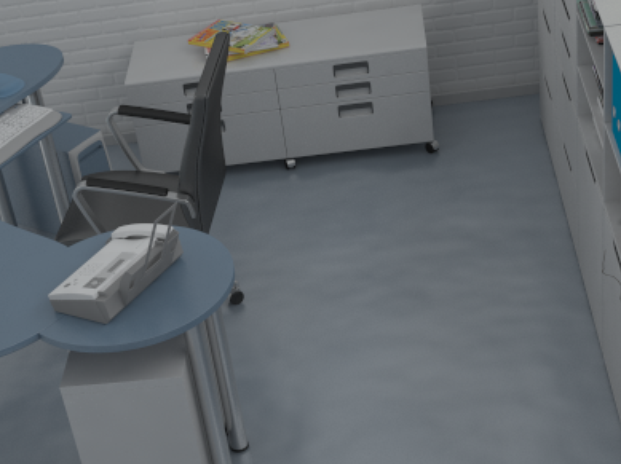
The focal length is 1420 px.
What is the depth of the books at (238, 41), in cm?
586.4
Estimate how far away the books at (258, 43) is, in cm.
587.8
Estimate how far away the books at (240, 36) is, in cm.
586.3
